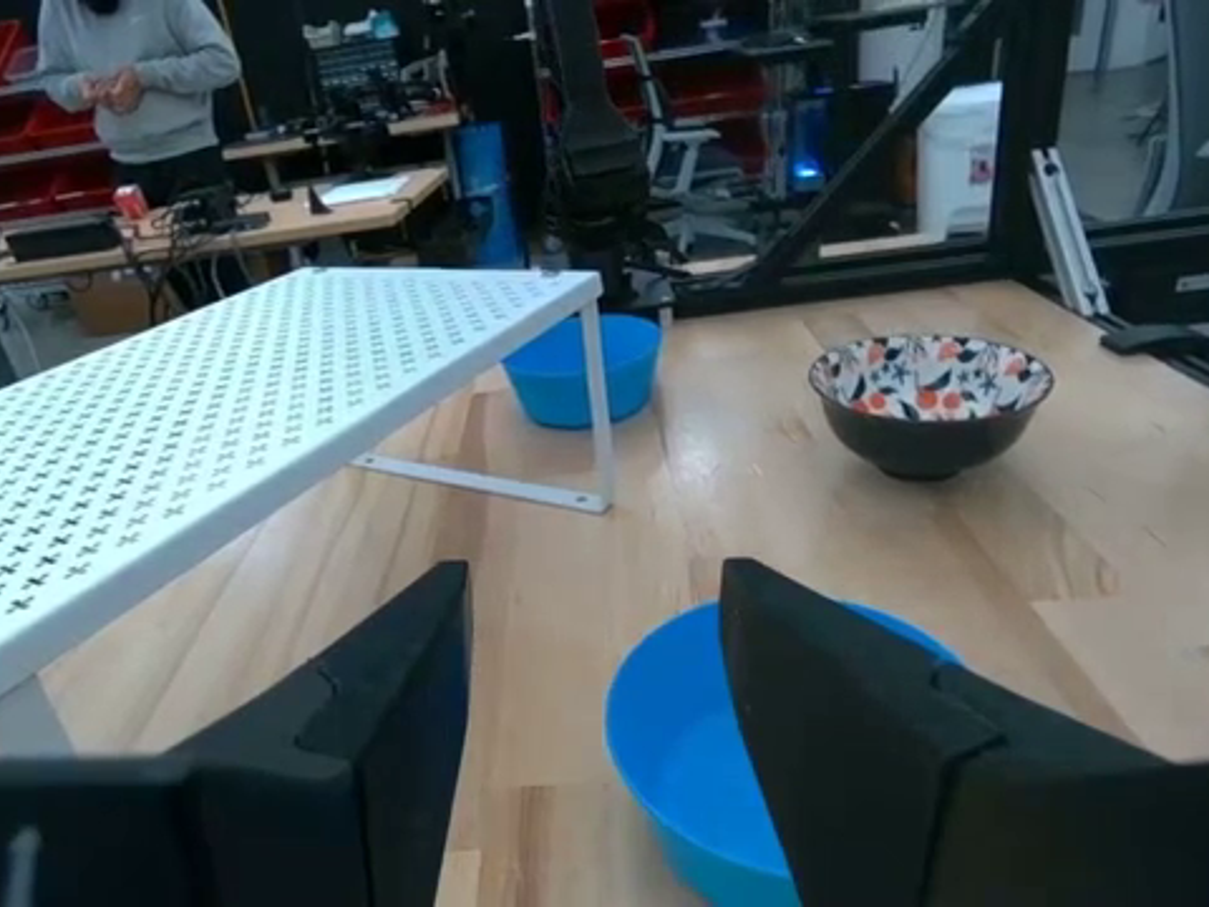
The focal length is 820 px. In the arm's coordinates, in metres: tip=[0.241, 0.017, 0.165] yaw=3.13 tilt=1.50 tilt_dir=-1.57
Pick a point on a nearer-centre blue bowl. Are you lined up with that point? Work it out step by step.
Nearer-centre blue bowl: pixel (693, 744)
Spot straight below the gripper: below the image
Error right in the image ~ 0.026 m
Error up in the image ~ 0.140 m
Image right, in the arm's axes = (cos(yaw), sin(yaw)) = (cos(3.13), sin(3.13)) = (-1.000, 0.012)
Image up, in the arm's axes = (-sin(yaw), cos(yaw)) = (-0.012, -1.000)
Move = error right * image right + error up * image up = 0.026 * (-1.000, 0.012) + 0.140 * (-0.012, -1.000) = (-0.028, -0.140) m
New position = tip + move = (0.241, 0.017) + (-0.028, -0.140) = (0.213, -0.123) m
Length of the move = sqrt((-0.028)**2 + (-0.140)**2) = 0.143 m
Lined up (within 0.02 m)? 0.143 >= 0.02, so no
